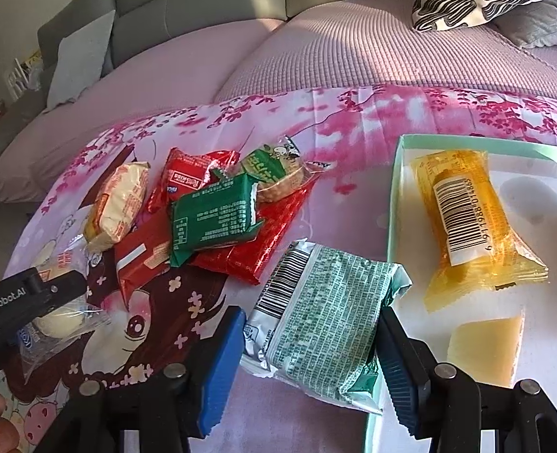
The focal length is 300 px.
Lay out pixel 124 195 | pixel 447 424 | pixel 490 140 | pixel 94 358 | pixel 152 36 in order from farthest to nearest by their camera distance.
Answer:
pixel 152 36 → pixel 124 195 → pixel 94 358 → pixel 490 140 → pixel 447 424

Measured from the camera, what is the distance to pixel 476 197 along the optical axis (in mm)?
134

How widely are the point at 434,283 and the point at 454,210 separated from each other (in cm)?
4.0

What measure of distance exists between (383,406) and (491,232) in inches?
4.15

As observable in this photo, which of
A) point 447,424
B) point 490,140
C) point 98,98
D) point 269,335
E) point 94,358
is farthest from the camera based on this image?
point 98,98

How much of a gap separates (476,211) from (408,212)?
2.72 inches

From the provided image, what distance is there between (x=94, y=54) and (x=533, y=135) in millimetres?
1383

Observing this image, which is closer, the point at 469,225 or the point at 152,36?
the point at 469,225

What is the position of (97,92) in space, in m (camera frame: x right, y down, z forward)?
(-0.587, -0.426, 0.769)

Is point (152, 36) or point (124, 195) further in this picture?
point (152, 36)

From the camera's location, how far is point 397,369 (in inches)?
3.14

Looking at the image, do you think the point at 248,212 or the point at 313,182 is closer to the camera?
the point at 248,212

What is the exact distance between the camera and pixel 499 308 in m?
0.14

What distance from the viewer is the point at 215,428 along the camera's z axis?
15.2cm

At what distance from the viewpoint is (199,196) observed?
0.21 m

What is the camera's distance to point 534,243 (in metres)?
0.15

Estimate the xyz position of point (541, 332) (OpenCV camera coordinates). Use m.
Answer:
(0.154, 0.063, 0.120)

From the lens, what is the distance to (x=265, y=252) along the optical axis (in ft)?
0.69

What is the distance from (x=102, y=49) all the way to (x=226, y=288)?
1.27 m

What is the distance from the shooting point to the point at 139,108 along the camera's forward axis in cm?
52.9

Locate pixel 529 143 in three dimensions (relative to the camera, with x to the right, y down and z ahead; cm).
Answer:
(19.4, -6.7, 16.9)

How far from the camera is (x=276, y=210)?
0.748 ft

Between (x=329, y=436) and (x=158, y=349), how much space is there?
0.13 meters
